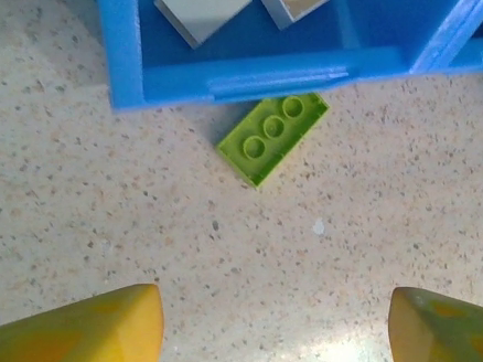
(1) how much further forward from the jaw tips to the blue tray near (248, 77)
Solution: 11.5 centimetres
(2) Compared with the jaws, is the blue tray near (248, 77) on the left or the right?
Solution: left
